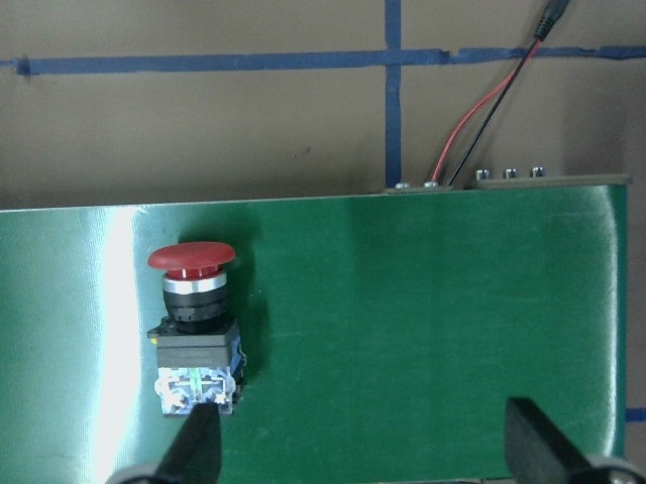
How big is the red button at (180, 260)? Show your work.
Actual size ≈ 3.8 cm
Endpoints: (148, 260), (229, 260)
Size in the image = 229 - 148 = 81 px
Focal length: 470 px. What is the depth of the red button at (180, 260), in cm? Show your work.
Distance from the camera = focal length * actual size / size in the image = 470 * 3.8 / 81 = 22.0 cm
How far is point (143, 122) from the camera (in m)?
0.30
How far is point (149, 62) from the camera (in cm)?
29.8
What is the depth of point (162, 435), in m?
0.25
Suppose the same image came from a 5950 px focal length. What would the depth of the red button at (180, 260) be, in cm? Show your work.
Distance from the camera = focal length * actual size / size in the image = 5950 * 3.8 / 81 = 279.1 cm
